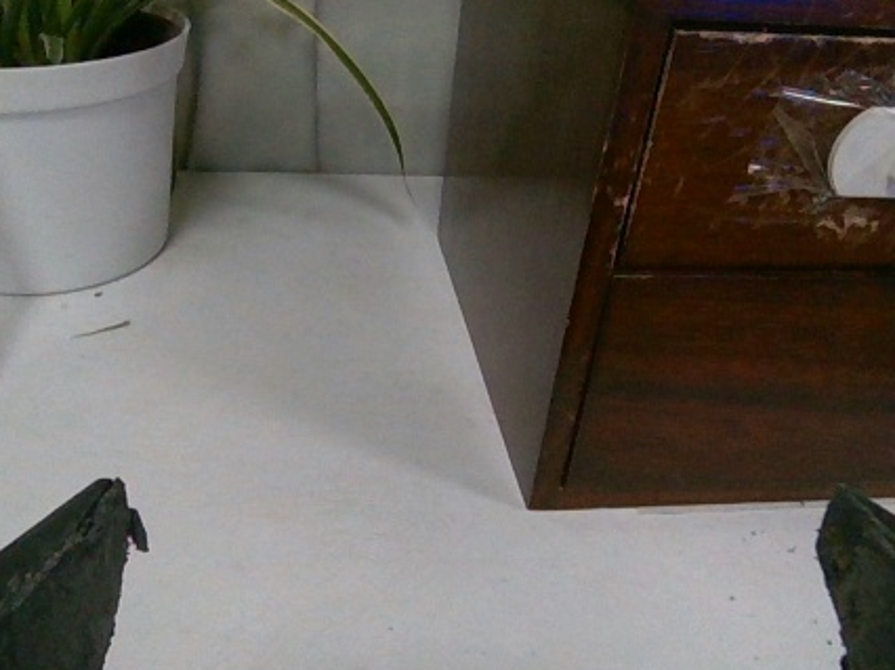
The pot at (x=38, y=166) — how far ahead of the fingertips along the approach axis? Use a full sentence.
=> Along the gripper's pointing direction, the pot at (x=38, y=166) lies ahead of the fingertips by 32.4 centimeters.
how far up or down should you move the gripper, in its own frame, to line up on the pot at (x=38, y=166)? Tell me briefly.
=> Shift 5.5 centimeters down.
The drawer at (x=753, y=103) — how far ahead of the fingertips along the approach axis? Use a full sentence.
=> Along the gripper's pointing direction, the drawer at (x=753, y=103) lies ahead of the fingertips by 17.7 centimeters.
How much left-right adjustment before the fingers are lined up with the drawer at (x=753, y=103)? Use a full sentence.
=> The lateral move that lines the hand up with the drawer at (x=753, y=103) is 10.0 centimeters right.
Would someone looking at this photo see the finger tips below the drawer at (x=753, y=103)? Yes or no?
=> Yes.
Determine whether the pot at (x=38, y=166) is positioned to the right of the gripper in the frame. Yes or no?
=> No
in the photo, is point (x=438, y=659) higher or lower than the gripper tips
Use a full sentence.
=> Point (x=438, y=659) is lower in the photo.
